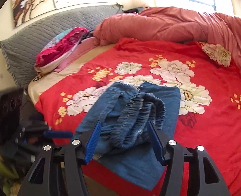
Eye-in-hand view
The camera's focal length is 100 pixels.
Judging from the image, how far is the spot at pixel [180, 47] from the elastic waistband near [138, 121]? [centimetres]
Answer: My estimate is 49.0 cm.
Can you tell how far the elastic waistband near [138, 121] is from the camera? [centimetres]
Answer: Looks like 15.8 cm.
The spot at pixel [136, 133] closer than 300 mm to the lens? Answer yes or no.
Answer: yes
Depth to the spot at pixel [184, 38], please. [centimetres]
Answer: 40.4 cm.
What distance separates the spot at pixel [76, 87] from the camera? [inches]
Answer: 14.5 in.
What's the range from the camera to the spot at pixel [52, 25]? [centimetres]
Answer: It's about 71.9 cm away.
